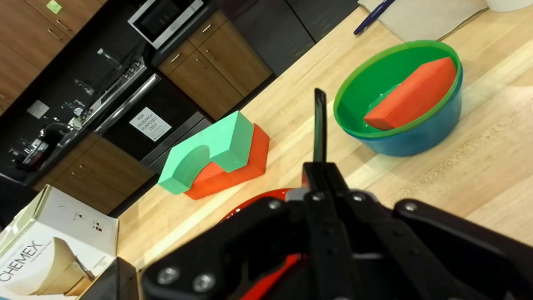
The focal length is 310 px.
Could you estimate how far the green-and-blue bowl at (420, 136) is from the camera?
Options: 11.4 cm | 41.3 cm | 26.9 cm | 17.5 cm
26.9 cm
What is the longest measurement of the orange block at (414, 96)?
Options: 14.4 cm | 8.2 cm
8.2 cm
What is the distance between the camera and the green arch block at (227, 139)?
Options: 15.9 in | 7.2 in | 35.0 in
15.9 in
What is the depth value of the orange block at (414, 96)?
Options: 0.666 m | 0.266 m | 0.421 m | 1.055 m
0.266 m
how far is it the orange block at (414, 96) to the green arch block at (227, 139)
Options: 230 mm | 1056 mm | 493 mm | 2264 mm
230 mm
